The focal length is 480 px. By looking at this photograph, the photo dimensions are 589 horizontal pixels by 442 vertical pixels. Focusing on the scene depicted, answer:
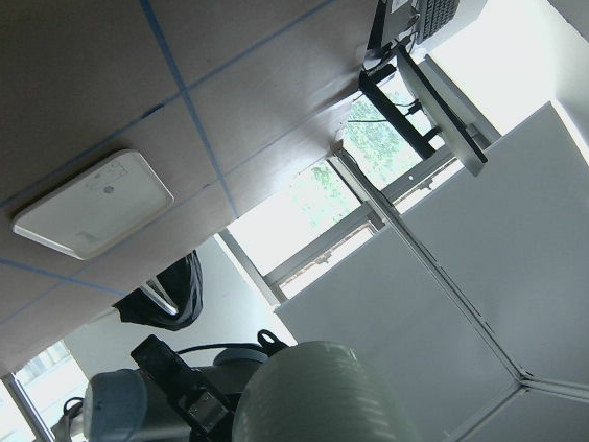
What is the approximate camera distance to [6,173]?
2.102 feet

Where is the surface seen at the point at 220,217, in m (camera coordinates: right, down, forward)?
(-0.207, -0.009, 1.369)

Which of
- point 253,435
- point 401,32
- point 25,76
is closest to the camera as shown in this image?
point 253,435

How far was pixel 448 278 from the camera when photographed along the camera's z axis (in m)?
1.483

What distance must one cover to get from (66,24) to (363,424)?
20.38 inches

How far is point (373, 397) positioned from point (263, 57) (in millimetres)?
727

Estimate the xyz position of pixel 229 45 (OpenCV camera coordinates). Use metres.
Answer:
(-0.095, -0.255, 0.710)

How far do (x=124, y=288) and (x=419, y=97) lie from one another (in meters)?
0.935

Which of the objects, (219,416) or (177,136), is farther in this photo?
(177,136)

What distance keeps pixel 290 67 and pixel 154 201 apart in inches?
14.98

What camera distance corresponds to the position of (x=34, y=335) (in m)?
1.224

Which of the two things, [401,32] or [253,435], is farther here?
[401,32]

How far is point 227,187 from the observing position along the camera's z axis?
3.950 ft

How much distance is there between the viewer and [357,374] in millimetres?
163

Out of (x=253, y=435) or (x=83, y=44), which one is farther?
(x=83, y=44)

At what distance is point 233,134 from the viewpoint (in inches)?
38.13

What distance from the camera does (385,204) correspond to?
1.505m

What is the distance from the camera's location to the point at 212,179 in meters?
1.096

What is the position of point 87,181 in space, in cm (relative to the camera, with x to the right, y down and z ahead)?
(-32.6, -6.2, 77.2)

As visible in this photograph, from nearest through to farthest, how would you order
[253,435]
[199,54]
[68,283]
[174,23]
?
[253,435], [174,23], [199,54], [68,283]

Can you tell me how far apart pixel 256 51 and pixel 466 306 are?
1.040 meters

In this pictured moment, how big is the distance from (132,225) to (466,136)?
0.725m

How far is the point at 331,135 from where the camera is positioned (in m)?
1.380
